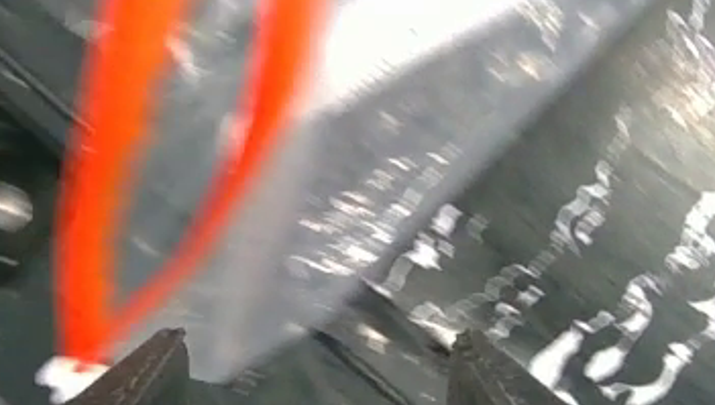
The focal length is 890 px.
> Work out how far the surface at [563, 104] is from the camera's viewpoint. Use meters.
The depth is 0.337 m.
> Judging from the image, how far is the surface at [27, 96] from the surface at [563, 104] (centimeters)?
Approximately 23.5 cm.
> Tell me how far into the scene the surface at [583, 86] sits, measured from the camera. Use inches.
Approximately 13.2 in.
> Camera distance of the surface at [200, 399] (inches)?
Around 14.6 in.
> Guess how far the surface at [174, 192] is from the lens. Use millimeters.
That's 370 mm.
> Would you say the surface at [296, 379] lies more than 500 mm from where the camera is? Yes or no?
no
